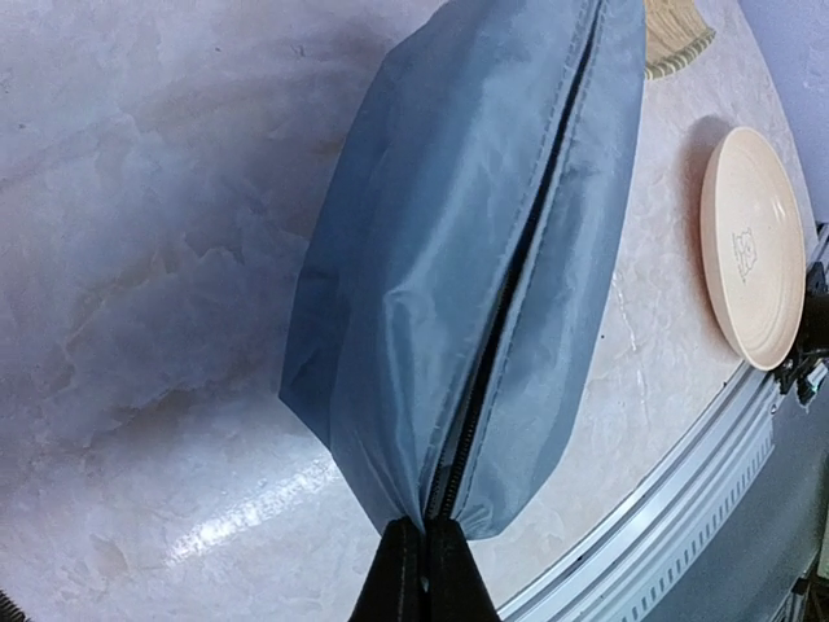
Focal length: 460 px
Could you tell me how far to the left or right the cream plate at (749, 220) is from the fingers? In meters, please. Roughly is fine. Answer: right: 0.29 m
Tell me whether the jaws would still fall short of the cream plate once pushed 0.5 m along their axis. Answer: no
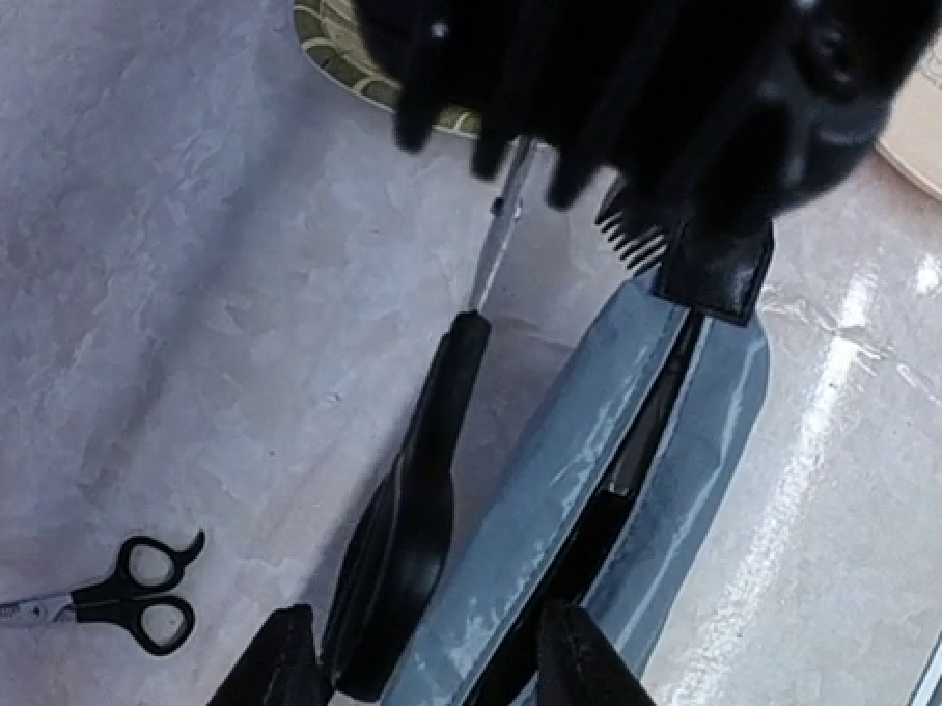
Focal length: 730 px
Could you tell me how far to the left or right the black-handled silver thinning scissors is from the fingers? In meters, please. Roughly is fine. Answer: left: 0.12 m
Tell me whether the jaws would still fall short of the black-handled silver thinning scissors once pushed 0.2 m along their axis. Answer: no
